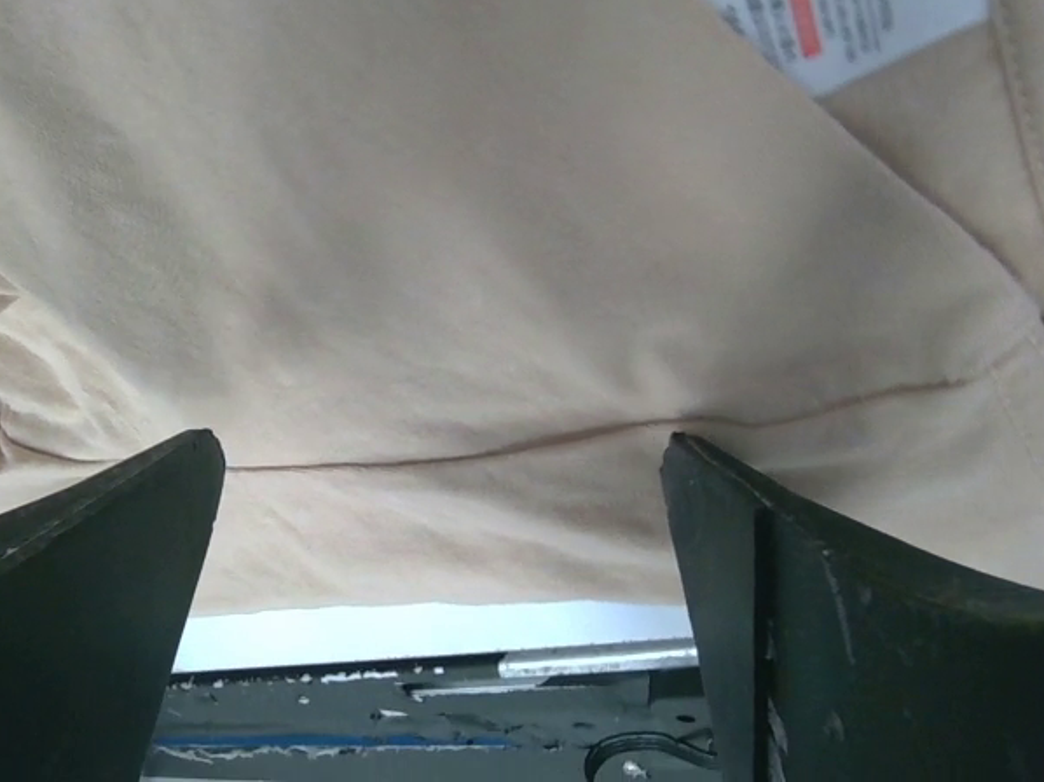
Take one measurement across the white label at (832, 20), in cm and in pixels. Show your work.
Physical size ≈ 3.0 cm
Endpoints: (728, 20), (983, 20)
Apparent size = 983 − 728 = 255 px
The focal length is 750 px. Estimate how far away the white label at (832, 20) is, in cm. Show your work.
Depth = focal length × physical size ÷ apparent size = 750 × 3.0 ÷ 255 = 8.8 cm
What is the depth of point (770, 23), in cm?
9.5
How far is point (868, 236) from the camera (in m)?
0.110
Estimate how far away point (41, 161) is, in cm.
13.5
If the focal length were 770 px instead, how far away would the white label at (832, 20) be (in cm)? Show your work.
Depth = focal length × physical size ÷ apparent size = 770 × 3.0 ÷ 255 = 9.1 cm
